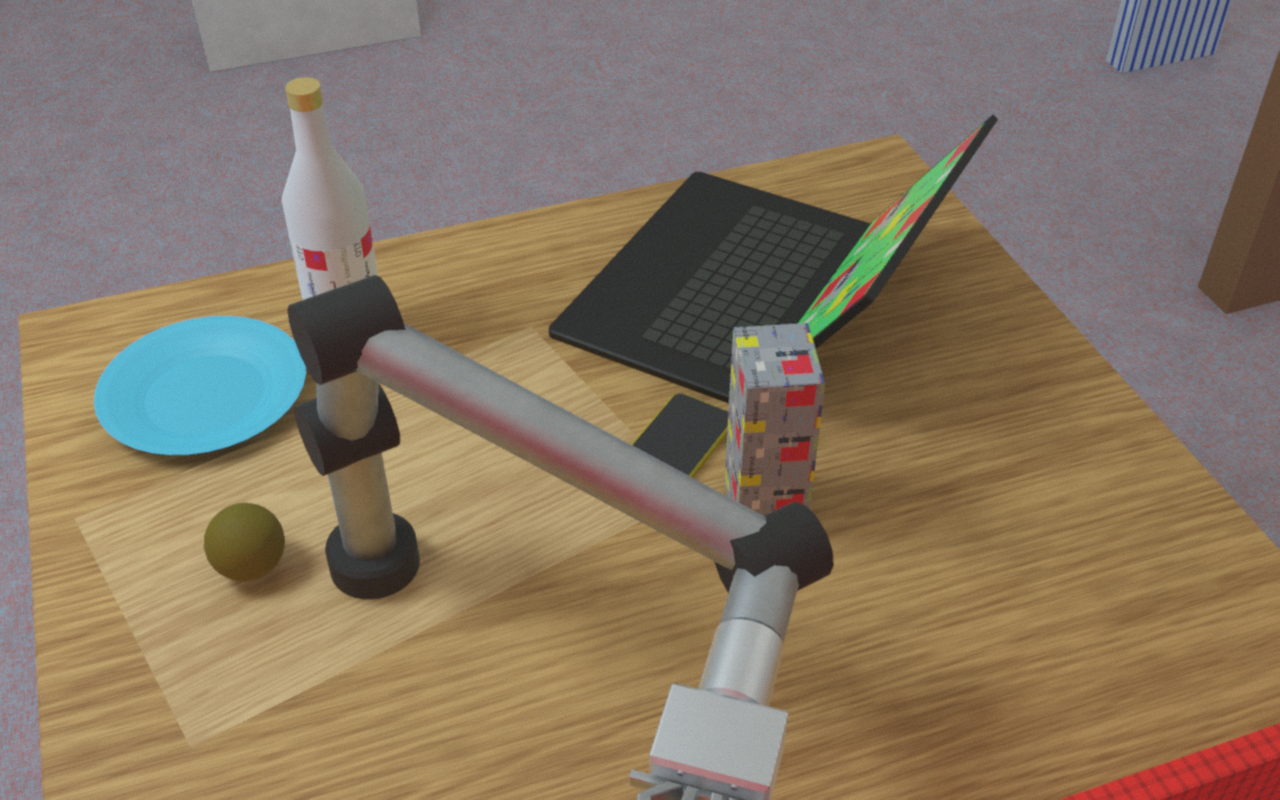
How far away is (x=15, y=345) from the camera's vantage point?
9.031 ft

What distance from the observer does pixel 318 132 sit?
1238 millimetres

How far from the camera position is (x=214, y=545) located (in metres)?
1.158

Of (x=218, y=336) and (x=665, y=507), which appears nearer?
(x=665, y=507)

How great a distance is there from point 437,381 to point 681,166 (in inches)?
91.82

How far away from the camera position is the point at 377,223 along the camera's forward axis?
3051 millimetres

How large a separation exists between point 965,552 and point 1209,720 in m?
0.237

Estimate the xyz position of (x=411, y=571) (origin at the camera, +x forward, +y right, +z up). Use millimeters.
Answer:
(1187, -195, -146)

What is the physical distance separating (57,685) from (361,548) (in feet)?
0.860

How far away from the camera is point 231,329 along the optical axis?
1421 millimetres

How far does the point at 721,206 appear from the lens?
1.585 meters

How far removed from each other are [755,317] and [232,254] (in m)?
1.836

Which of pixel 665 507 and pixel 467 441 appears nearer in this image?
pixel 665 507

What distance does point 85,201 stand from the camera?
10.215 feet

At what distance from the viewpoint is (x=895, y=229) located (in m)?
1.350

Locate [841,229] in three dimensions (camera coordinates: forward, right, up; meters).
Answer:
(1.552, 0.224, 0.190)

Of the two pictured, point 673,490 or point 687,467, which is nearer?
point 673,490
